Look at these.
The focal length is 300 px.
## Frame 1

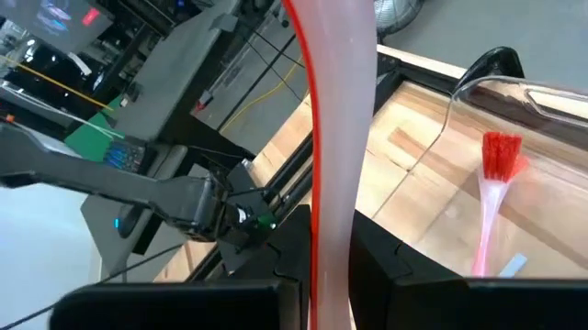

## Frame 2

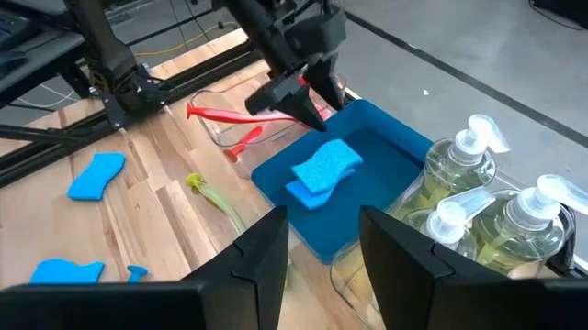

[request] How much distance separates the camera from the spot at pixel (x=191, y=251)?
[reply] about 1.5ft
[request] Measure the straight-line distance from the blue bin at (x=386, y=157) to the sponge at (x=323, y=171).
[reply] about 0.4ft
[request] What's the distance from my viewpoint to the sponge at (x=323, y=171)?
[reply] about 1.6ft
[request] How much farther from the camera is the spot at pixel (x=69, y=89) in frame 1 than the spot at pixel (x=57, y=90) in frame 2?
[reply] 1.7ft
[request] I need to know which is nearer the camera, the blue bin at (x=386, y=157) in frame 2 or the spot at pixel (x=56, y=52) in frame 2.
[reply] the blue bin at (x=386, y=157) in frame 2
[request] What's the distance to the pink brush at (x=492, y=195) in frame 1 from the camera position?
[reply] about 0.9ft
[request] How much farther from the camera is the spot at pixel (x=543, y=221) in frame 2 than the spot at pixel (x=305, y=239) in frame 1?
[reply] 0.4ft
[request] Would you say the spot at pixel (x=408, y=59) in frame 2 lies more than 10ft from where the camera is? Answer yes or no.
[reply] no
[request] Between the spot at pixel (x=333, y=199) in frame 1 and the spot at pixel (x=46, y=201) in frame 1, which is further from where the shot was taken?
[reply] the spot at pixel (x=46, y=201) in frame 1
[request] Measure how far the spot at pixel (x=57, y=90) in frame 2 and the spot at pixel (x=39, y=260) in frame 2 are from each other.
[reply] about 7.5ft
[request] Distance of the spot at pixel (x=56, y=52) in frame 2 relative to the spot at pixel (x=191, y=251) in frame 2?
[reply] about 2.4ft
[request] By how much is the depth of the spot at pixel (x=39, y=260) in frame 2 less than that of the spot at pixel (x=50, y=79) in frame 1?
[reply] 7.0ft
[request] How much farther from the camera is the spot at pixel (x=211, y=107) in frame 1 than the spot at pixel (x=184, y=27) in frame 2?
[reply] 1.5ft
